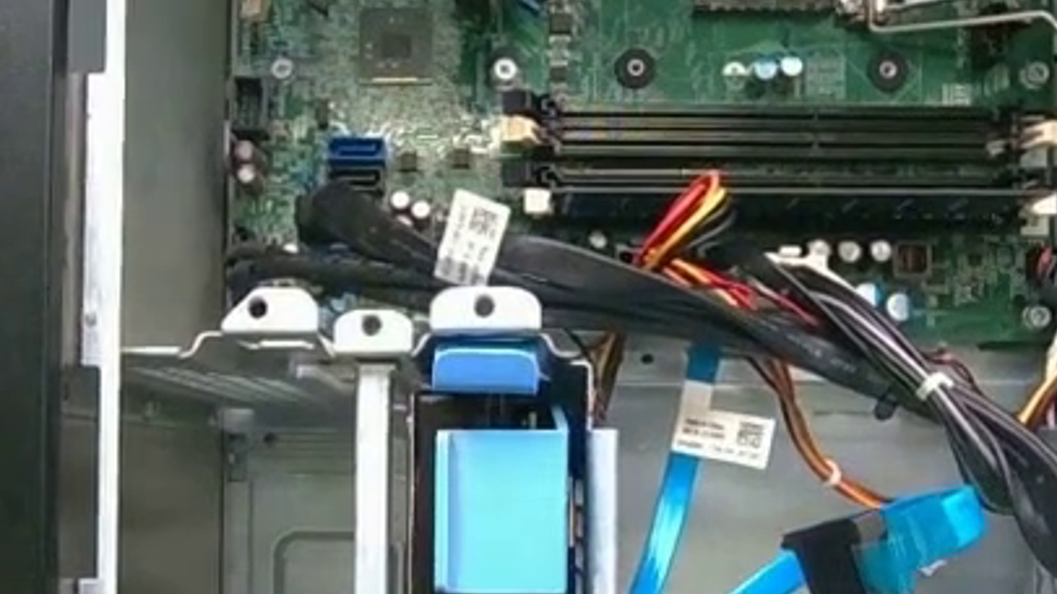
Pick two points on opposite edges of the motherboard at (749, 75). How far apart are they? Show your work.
Actual size ≈ 24.1 cm
Edges: (235, 75), (1053, 75)
Size in the image = 1053 − 235 = 818 px
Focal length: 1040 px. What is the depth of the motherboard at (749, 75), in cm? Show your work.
Depth = focal length × actual size / size in the image = 1040 × 24.1 / 818 = 30.6 cm
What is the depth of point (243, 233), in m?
0.298
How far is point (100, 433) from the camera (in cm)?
15.4
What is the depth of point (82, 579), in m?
0.153
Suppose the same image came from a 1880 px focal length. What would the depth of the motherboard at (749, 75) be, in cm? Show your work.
Depth = focal length × actual size / size in the image = 1880 × 24.1 / 818 = 55.4 cm
